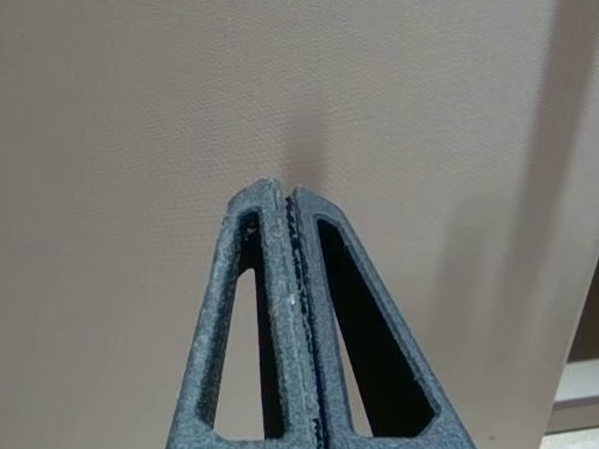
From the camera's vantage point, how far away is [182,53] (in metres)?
0.43

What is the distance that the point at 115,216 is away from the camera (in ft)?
1.62

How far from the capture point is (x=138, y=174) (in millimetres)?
478

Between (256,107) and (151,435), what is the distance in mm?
320

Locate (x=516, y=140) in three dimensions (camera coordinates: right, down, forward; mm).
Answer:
(139, -55, 525)

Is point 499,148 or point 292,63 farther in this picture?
point 499,148

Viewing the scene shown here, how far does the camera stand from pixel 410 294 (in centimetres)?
59.5

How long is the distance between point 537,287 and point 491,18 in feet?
0.79

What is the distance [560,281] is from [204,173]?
0.30 metres

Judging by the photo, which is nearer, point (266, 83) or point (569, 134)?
point (266, 83)

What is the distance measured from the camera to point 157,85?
444mm

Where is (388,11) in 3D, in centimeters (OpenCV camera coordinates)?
(4.8, -12.0, 44.7)

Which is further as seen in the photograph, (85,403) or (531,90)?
(85,403)

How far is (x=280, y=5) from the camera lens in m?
0.43

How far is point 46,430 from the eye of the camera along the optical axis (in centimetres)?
61.2

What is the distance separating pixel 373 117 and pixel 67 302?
244mm

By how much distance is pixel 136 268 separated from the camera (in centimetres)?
52.5

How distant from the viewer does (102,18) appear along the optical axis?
41.1cm

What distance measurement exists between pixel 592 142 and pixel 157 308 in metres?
0.32

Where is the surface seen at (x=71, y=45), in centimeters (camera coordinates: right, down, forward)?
(-12.6, -9.9, 41.6)

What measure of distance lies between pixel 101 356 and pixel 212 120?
217 mm
